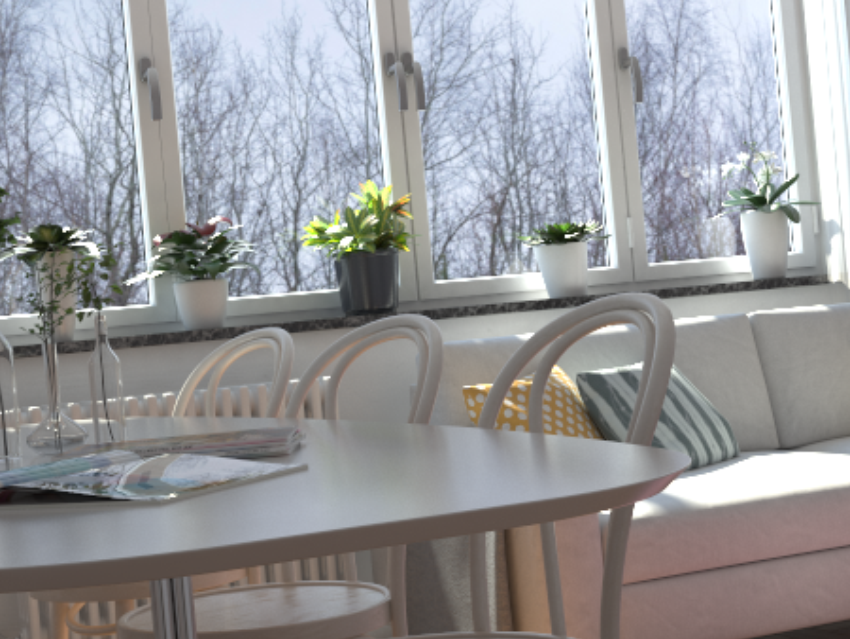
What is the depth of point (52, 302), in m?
2.24
